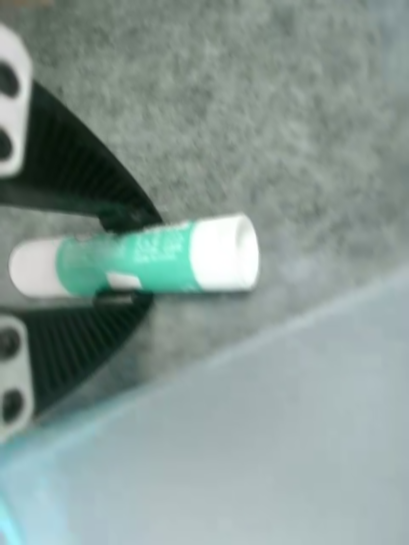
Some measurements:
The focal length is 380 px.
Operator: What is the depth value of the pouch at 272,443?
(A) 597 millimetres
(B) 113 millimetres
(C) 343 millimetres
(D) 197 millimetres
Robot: (B) 113 millimetres
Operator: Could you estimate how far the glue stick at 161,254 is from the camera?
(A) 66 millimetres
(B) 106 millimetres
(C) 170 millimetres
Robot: (B) 106 millimetres
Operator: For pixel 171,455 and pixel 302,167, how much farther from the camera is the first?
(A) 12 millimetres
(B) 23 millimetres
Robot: (B) 23 millimetres
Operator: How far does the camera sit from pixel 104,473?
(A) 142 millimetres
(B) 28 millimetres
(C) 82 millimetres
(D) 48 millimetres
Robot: (A) 142 millimetres
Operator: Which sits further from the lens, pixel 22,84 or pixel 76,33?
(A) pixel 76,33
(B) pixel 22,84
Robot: (A) pixel 76,33
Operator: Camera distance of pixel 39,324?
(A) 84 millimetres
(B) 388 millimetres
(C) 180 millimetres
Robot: (A) 84 millimetres
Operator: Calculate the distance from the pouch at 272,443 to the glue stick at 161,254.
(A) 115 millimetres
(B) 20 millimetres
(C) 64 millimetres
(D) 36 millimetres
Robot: (C) 64 millimetres
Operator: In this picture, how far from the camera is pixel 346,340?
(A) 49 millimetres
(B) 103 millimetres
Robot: (B) 103 millimetres
